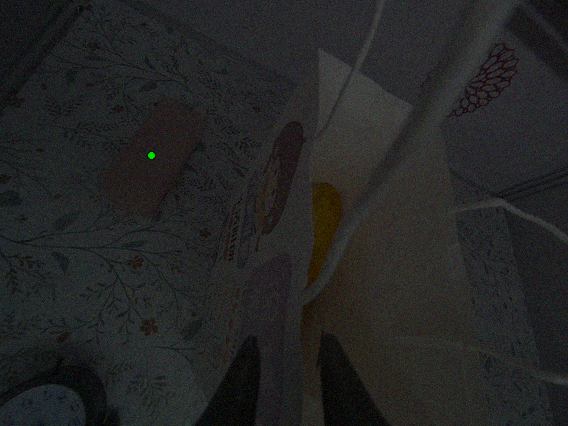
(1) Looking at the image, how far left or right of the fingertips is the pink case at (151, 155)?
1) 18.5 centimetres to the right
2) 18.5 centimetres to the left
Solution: 2) 18.5 centimetres to the left
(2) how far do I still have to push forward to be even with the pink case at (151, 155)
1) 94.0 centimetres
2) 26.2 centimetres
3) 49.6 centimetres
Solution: 2) 26.2 centimetres
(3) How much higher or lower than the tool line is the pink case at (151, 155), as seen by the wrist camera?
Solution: 0.6 centimetres up.
